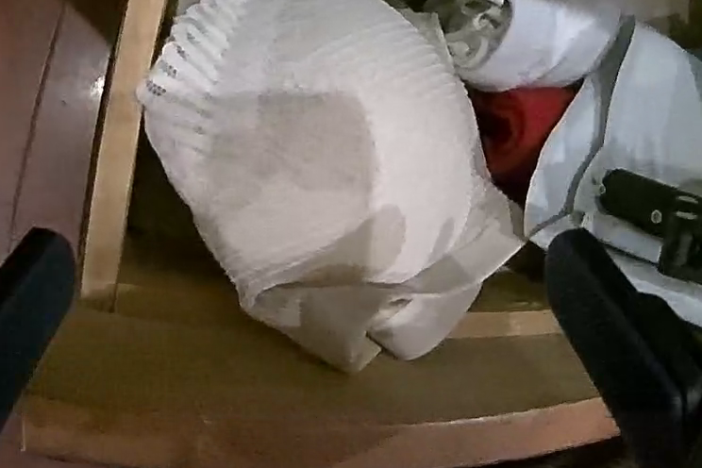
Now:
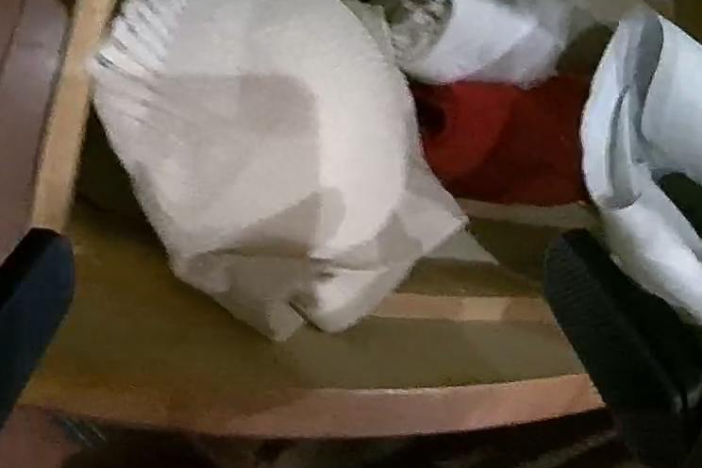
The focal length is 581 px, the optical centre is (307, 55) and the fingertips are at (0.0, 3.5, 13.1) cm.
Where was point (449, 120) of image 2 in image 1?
[513, 129]
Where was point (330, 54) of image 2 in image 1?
[386, 67]
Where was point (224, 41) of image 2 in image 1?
[276, 59]
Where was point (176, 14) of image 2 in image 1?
[227, 34]
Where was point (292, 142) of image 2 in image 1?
[349, 162]
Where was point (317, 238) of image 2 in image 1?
[378, 261]
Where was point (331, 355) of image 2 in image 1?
[406, 383]
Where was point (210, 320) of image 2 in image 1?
[281, 355]
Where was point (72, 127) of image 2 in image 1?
[123, 159]
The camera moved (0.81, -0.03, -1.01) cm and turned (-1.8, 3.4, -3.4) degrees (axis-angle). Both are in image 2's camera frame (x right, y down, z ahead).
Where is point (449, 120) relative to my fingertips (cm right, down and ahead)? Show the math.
Same point in image 1: (513, 129)
Lens distortion: too large to triangulate
Depth by eye ≈ 24.7 cm
Right of the camera ≈ 6.2 cm
Down from the camera ≈ 2.8 cm
Offset = (right, down, depth) - fingertips = (6.2, 2.8, 24.7) - (0.0, 3.5, 13.1) = (6.2, -0.7, 11.6) cm
Between the fingers? no
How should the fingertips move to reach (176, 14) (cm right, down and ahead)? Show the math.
Same point in image 1: (227, 34)
Lens distortion: too large to triangulate
Depth by eye ≈ 18.3 cm
Right of the camera = (x - centre x) × depth / focal length = (176 - 307) × 18.3 / 581 = -4.1 cm
Down from the camera = (y - centre y) × depth / focal length = (14 - 55) × 18.3 / 581 = -1.3 cm
Offset = (right, down, depth) - fingertips = (-4.1, -1.3, 18.3) - (0.0, 3.5, 13.1) = (-4.1, -4.8, 5.2) cm
Between the fingers? no
